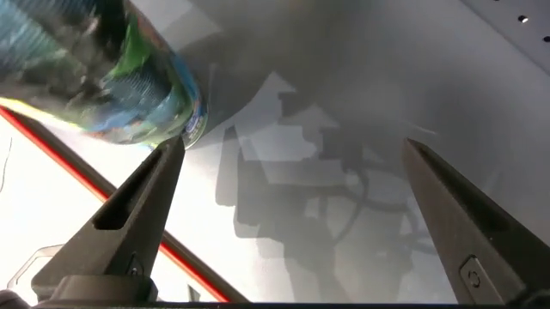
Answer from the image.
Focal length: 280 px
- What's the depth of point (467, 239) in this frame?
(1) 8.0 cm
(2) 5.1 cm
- (1)
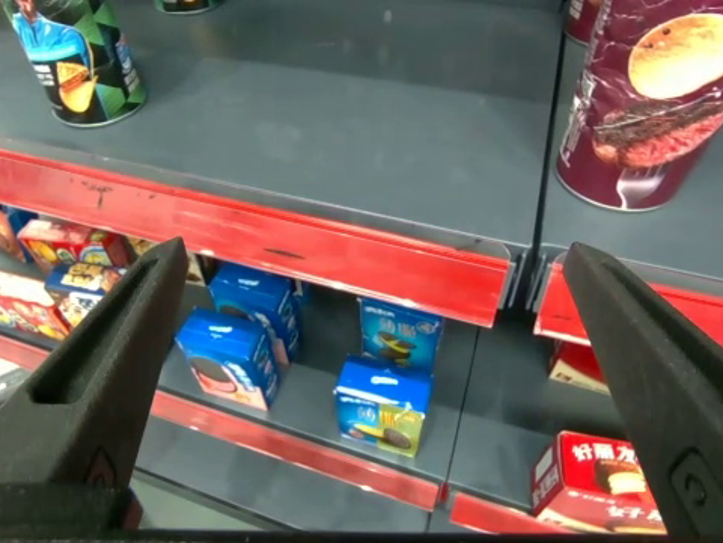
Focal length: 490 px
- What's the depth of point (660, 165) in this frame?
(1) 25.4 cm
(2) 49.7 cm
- (1)
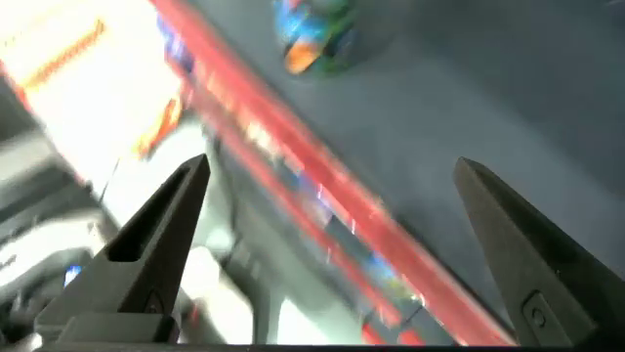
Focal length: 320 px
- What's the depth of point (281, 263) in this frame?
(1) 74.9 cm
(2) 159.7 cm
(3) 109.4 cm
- (3)
